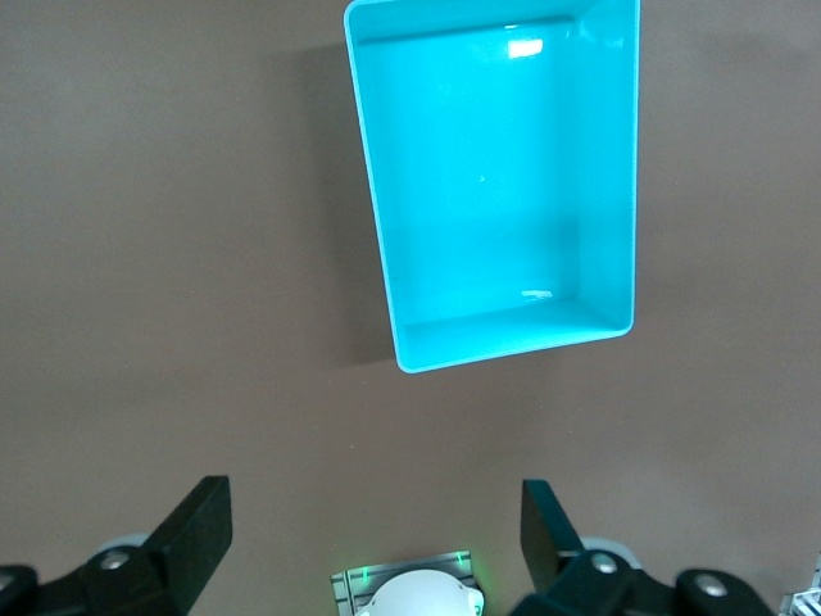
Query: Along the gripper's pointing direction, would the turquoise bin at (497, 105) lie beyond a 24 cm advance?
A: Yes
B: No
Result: A
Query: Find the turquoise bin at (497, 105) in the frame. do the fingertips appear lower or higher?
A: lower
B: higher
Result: A
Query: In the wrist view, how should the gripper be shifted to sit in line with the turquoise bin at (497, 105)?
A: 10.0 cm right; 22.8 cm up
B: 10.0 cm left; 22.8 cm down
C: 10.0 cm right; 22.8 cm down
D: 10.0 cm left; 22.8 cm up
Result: A
